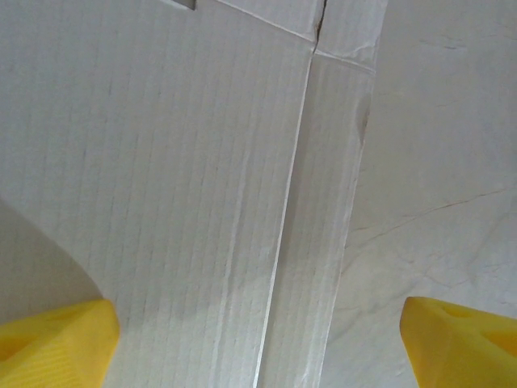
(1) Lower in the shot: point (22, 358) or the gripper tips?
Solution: point (22, 358)
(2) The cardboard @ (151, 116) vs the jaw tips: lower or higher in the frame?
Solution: higher
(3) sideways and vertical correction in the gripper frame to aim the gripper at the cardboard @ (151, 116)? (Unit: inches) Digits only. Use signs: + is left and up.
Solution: [1.2, 2.1]
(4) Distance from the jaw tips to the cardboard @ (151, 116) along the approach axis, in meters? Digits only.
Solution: 0.024
